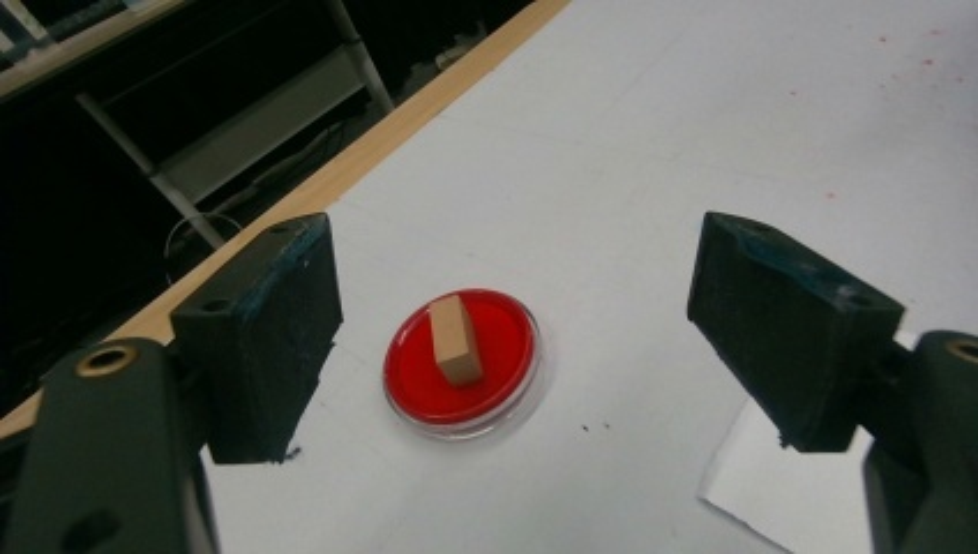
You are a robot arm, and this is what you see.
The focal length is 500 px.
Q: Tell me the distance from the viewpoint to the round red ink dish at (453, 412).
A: 22.0 cm
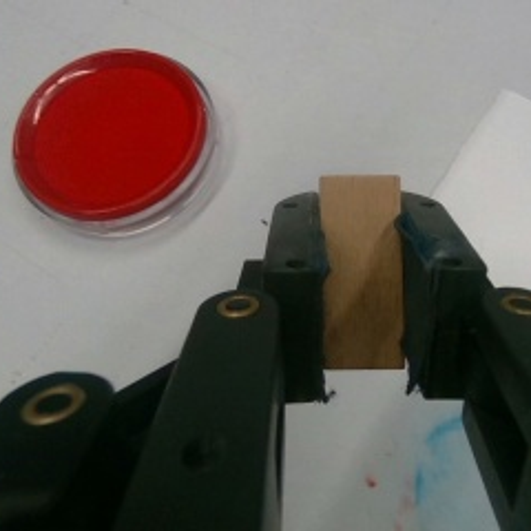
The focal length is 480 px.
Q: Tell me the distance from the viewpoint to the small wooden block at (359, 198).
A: 10.1 cm
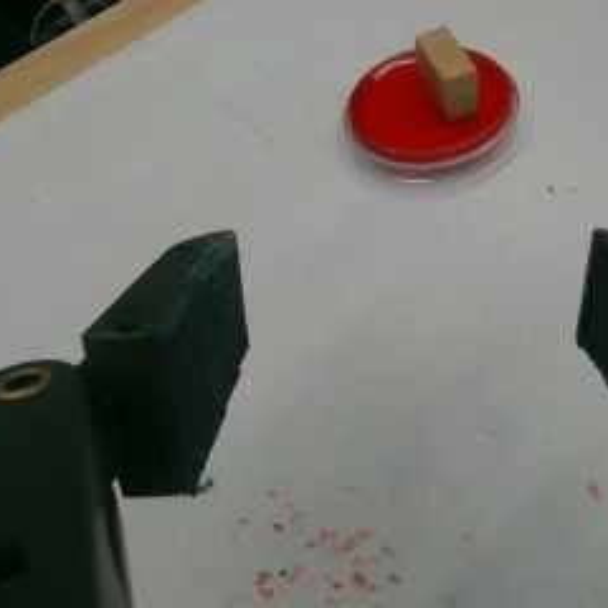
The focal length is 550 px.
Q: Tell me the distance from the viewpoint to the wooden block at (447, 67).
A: 22.5 cm
